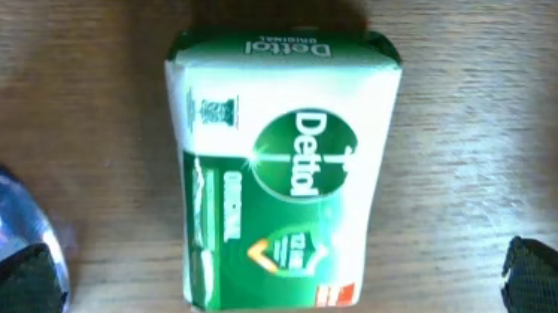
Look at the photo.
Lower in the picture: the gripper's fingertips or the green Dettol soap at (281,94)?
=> In the picture, the gripper's fingertips appear lower than the green Dettol soap at (281,94).
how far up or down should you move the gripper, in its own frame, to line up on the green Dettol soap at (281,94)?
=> The gripper should go 0.9 inches up.
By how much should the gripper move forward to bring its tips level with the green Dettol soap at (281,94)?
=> I'd say 1.3 inches.
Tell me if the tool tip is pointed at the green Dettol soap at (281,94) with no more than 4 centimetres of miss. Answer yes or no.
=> yes
